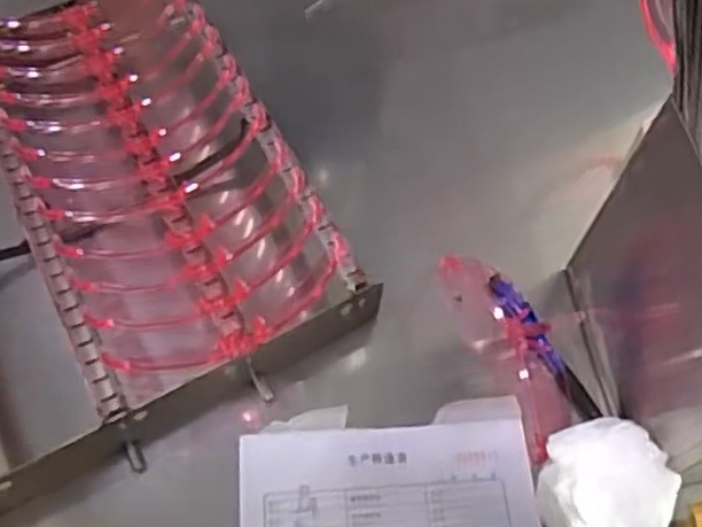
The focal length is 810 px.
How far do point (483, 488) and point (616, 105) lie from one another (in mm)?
342

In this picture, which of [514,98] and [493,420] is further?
[514,98]

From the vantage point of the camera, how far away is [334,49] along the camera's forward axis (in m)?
0.647

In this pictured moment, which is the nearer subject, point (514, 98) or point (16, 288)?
point (16, 288)

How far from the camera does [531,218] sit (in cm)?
70.5

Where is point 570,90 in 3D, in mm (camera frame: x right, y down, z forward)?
(186, -148, 671)

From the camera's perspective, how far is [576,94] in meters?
0.671

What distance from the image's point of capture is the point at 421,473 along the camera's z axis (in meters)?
0.506

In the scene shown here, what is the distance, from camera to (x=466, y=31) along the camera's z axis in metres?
0.666

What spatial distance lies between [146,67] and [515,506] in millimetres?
366

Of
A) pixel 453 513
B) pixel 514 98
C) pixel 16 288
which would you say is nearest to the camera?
pixel 453 513

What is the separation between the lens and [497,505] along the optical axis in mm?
499

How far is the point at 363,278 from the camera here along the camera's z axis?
1.624 feet

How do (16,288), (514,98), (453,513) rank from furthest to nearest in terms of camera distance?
(514,98), (16,288), (453,513)

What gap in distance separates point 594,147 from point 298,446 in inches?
13.93

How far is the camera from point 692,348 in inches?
22.59

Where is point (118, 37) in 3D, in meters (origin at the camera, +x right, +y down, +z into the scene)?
(-0.161, -0.158, 0.545)

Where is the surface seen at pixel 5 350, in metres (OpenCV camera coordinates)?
(-0.249, 0.061, 0.591)

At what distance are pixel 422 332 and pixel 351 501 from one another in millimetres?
132

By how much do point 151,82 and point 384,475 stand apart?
29.6 cm

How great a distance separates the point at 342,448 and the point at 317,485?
0.026 m

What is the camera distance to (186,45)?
0.526 m
